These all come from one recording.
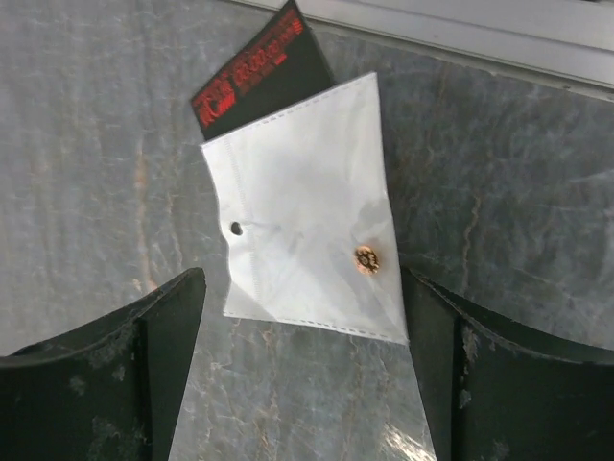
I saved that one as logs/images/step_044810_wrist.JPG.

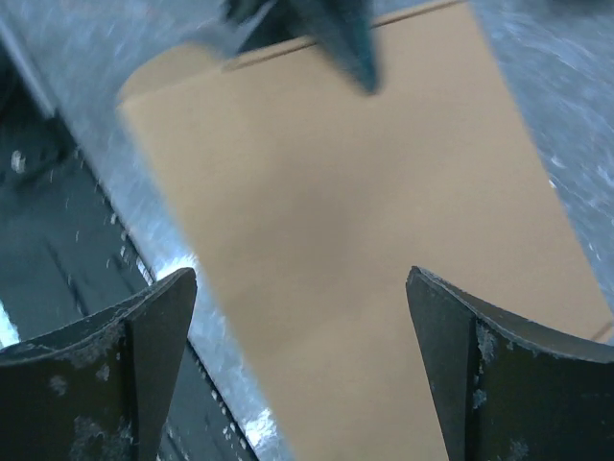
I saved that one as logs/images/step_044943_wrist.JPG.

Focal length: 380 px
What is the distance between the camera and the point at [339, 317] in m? 0.205 m.
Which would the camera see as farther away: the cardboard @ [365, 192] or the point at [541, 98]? The point at [541, 98].
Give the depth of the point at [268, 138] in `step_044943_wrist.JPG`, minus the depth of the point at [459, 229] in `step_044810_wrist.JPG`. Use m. 0.057 m.
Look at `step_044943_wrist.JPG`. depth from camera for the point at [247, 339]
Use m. 0.188 m.
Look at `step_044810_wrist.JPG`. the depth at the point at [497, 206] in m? 0.130 m.
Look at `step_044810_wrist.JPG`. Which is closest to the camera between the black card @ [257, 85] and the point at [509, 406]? The point at [509, 406].
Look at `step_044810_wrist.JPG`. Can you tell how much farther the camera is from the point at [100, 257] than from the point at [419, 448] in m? 0.123 m.
